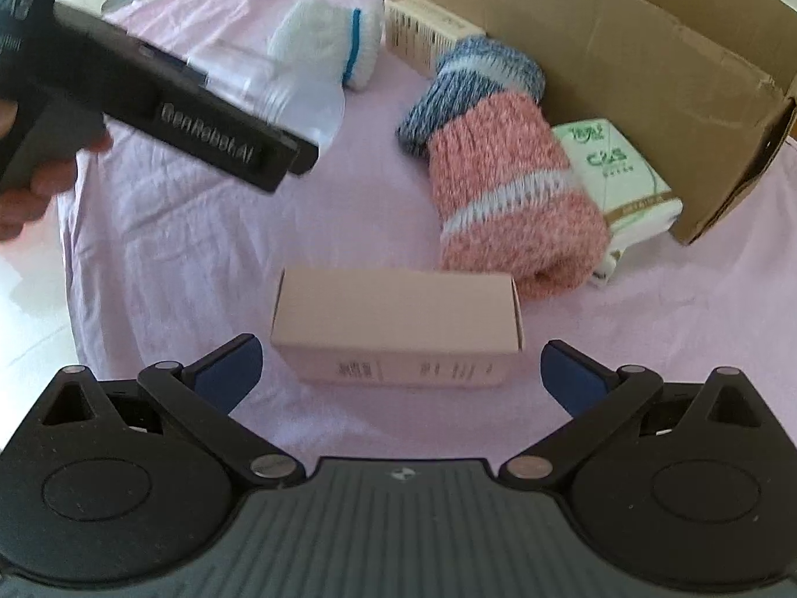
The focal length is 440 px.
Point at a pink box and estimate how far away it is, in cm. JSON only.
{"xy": [397, 327], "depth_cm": 13.4}
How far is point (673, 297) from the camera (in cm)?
18.0
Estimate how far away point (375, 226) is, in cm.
20.5
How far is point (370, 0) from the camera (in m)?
0.351
